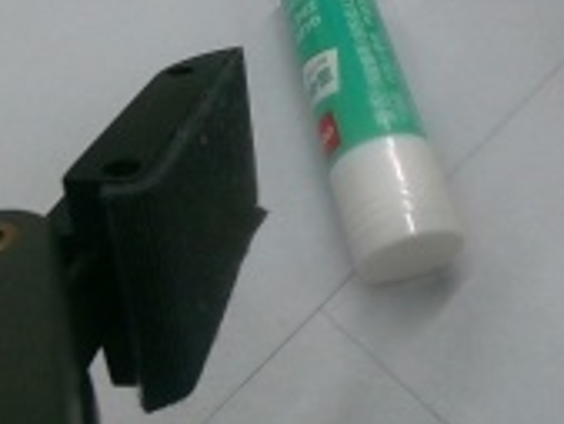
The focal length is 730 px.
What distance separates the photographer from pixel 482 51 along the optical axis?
20.0cm

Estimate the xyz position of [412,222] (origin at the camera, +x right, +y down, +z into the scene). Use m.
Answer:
(0.028, 0.002, 0.153)

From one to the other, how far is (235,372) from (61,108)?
0.088 metres

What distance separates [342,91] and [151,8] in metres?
0.077

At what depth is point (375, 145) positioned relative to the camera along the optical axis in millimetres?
162

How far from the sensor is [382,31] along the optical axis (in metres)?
0.183

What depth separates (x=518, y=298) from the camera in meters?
0.167

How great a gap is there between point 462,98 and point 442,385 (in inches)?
3.10

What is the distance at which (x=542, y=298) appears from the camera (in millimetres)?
166

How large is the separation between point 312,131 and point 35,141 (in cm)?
7.2

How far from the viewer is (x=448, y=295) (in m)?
0.170

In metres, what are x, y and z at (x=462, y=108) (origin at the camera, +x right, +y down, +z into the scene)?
(0.049, -0.028, 0.192)

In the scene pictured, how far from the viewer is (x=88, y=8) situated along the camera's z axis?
0.221 meters

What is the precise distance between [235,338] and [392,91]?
0.222ft

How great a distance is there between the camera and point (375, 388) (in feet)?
0.532

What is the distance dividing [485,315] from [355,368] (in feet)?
0.107

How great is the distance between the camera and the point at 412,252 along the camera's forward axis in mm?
157

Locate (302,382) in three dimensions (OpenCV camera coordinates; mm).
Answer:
(5, 38, 165)
